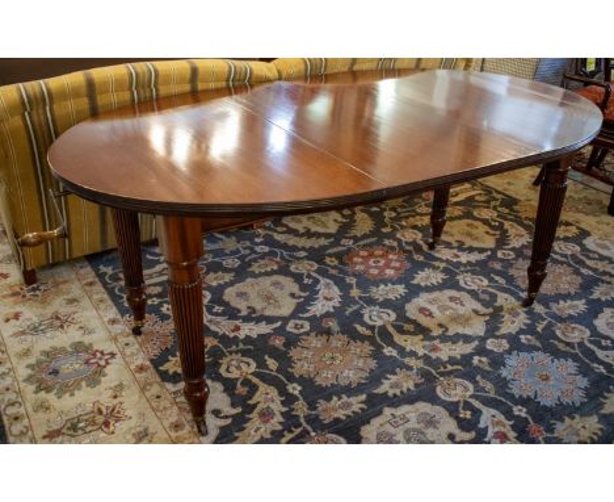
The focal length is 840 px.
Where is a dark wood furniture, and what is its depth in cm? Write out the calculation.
Position in the image: (312, 164)
Opposite edges: (68, 188), (600, 117)
Size in the image = sqrt((600 - 68)^2 + (188 - 117)^2) = 537 px
Real size ≈ 175.5 cm
Distance = focal length * real size / size in the image = 840 * 175.5 / 537 = 274.5 cm
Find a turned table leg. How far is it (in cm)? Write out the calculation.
Position in the image: (186, 306)
Opposite edges: (179, 217), (202, 433)
Size in the image = sqrt((202 - 179)^2 + (433 - 217)^2) = 217 px
Real size ≈ 66.8 cm
Distance = focal length * real size / size in the image = 840 * 66.8 / 217 = 258.6 cm
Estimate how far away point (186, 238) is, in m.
2.506
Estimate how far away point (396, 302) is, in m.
3.551
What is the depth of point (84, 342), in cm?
326.1
